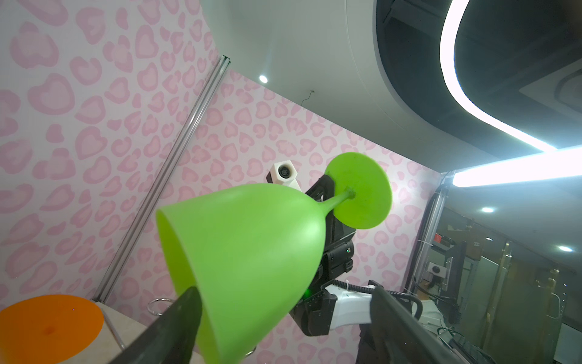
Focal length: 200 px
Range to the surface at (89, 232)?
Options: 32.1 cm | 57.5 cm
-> 57.5 cm
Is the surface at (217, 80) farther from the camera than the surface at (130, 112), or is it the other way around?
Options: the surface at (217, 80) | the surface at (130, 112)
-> the surface at (217, 80)
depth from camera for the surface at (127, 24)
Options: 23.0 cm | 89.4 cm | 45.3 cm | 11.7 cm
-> 45.3 cm
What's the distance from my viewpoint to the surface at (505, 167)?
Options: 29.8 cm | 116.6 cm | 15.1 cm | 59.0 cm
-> 59.0 cm
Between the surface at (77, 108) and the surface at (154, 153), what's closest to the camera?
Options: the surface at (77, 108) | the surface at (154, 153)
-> the surface at (77, 108)
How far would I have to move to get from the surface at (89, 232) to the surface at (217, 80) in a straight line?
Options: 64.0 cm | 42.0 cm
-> 64.0 cm
